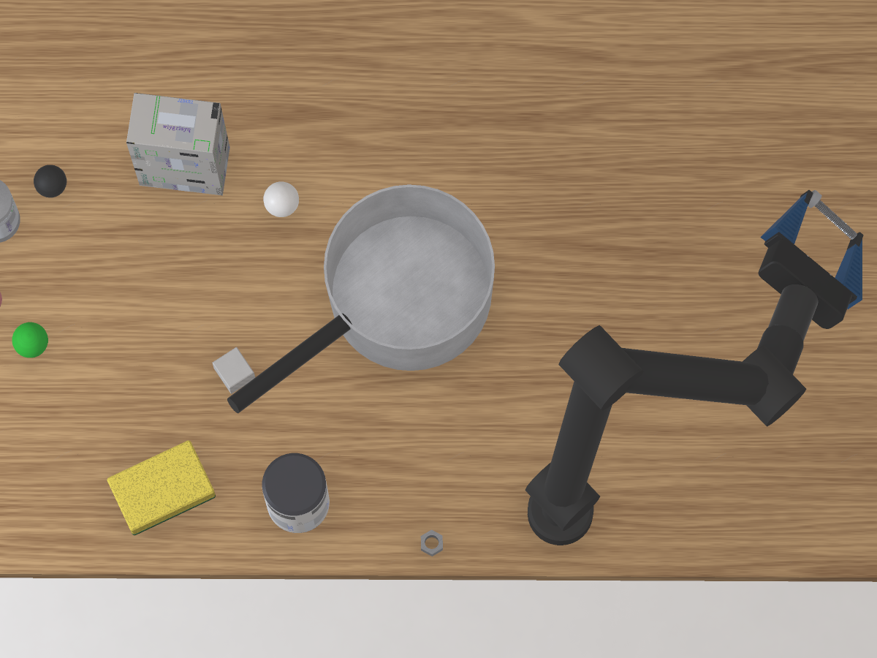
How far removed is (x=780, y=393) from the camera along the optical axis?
3.730m

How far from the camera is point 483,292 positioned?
4266 millimetres

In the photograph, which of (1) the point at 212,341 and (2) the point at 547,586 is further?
(2) the point at 547,586

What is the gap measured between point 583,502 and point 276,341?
450 millimetres

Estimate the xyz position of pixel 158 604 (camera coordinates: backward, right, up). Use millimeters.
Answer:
(-4815, -378, -372)

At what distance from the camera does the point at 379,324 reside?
4.257m

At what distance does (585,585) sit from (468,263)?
70.8cm

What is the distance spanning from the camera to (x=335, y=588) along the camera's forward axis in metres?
4.818

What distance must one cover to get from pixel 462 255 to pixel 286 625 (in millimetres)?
757

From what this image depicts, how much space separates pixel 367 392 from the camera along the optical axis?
424.0cm

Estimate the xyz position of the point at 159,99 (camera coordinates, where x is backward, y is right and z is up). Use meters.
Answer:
(-4.152, -0.325, 0.268)

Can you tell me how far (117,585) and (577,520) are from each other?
940mm

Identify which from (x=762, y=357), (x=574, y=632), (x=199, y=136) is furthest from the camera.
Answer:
(x=574, y=632)

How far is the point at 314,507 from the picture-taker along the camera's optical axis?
4.097 metres

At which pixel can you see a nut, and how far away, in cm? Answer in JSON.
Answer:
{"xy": [435, 536], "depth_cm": 418.1}

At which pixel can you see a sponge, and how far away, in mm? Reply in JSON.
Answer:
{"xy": [161, 488], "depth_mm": 4180}

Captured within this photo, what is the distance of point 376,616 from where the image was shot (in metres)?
4.808

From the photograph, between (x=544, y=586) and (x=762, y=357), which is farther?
(x=544, y=586)

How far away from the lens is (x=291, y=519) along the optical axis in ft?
13.504
